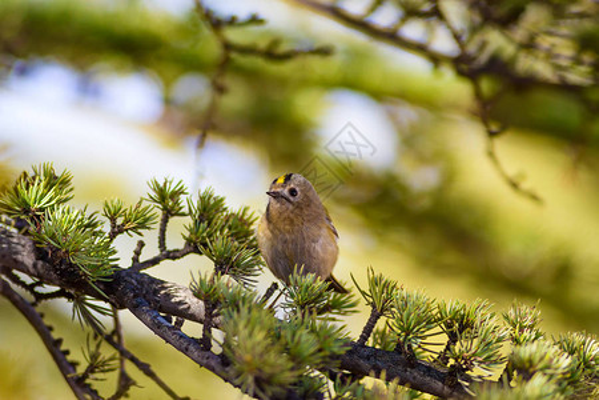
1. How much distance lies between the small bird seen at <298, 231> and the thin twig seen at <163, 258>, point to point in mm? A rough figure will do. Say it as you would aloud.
one hundred thirty-four millimetres
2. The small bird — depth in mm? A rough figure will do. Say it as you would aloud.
five hundred fourteen millimetres
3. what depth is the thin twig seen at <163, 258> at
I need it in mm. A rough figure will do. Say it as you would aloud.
three hundred ninety-eight millimetres
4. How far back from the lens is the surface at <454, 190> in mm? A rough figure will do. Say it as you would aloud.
six hundred eighty-seven millimetres
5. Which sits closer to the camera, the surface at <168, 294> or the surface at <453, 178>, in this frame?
the surface at <168, 294>
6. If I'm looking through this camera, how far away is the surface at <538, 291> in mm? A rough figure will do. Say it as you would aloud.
six hundred forty-one millimetres
